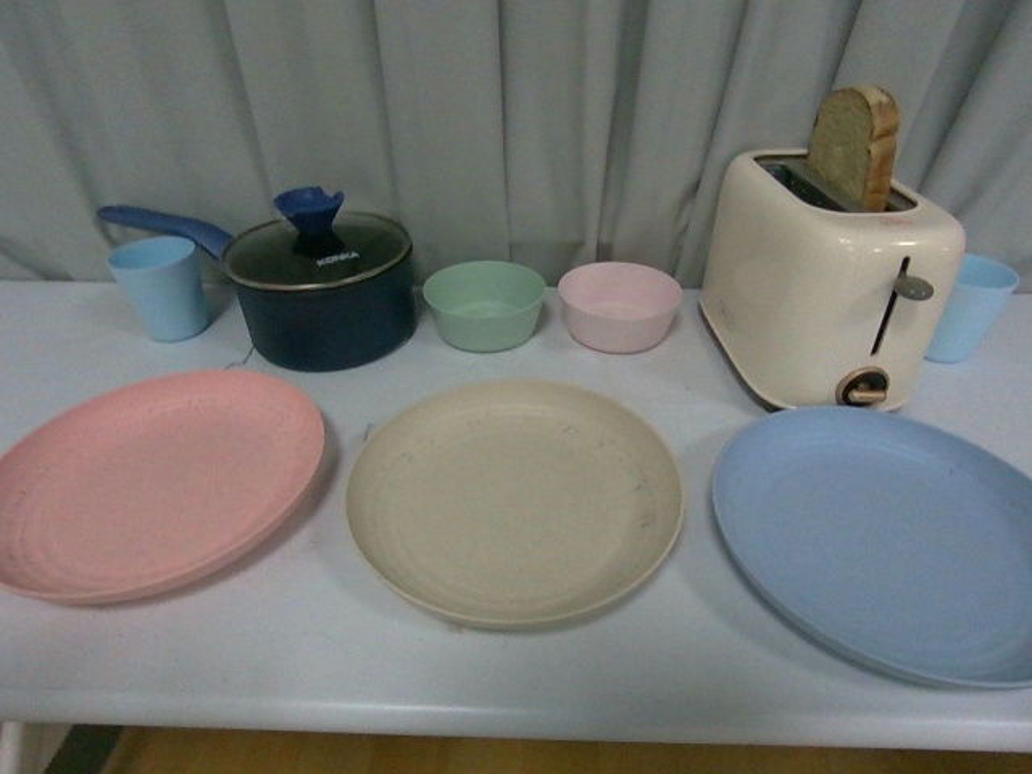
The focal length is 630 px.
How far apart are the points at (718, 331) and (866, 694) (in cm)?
34.2
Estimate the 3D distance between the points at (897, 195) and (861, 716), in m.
0.39
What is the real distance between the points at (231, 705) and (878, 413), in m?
0.49
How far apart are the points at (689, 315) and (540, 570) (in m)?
0.35
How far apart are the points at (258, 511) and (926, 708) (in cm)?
41.4
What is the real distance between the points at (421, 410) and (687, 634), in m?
0.24
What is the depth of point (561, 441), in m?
0.49
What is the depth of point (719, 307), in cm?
59.5
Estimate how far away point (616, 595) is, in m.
0.36
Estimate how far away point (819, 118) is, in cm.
54.4
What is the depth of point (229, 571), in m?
0.38
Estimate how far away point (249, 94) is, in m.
0.56
